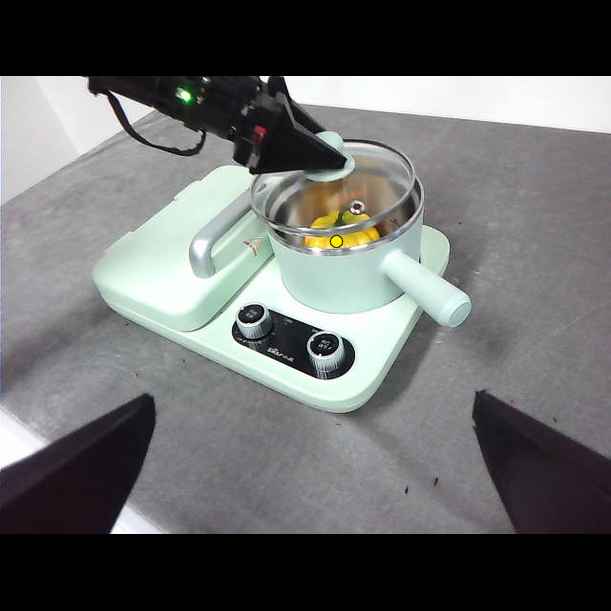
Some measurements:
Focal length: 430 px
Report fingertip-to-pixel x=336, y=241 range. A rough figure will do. Close to 268 millimetres.
